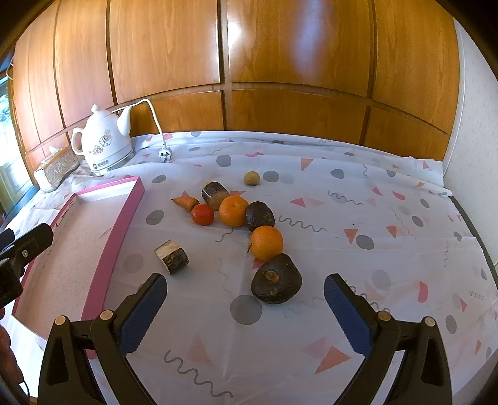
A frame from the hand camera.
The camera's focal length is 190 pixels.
Nearer to camera: the orange located at 232,208, or the dark avocado located at 277,282? -> The dark avocado
Camera-wise, the red tomato or the small yellowish round fruit located at 251,179, which is closer? -> The red tomato
I'd like to know the width of the red tomato. -> 3.1 cm
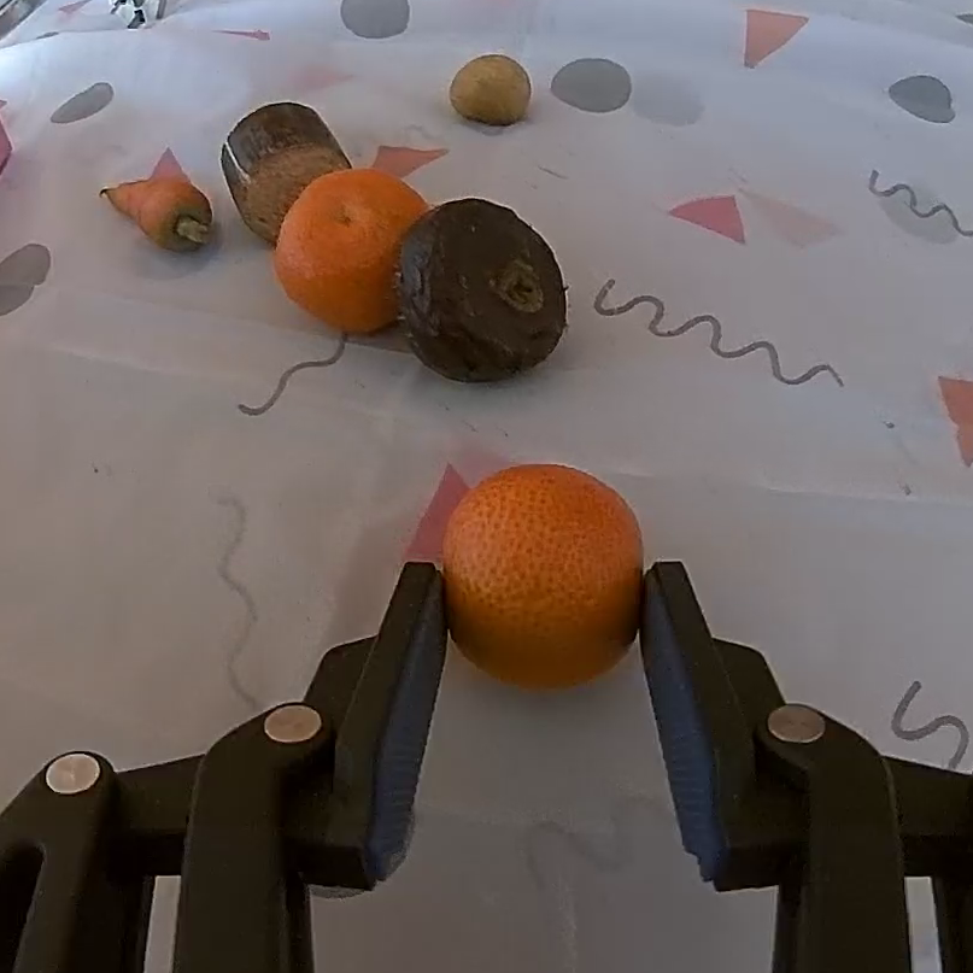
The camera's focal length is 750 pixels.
Nearer to camera: the carrot located at 165,204, or the dark brown round fruit located at 480,286? -> The dark brown round fruit
I'd like to know the width of the dark brown round fruit located at 480,286. -> 3.9 cm
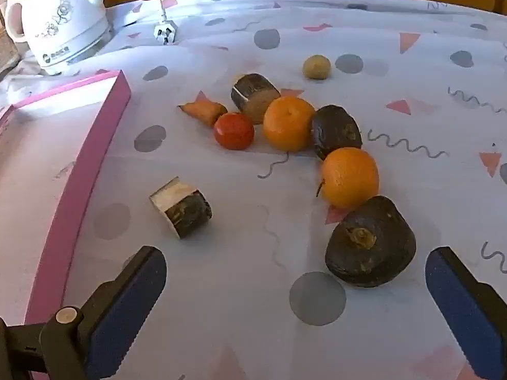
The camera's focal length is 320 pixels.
Nearer to camera: the orange located at 348,169, or the dark avocado located at 372,246? -> The dark avocado
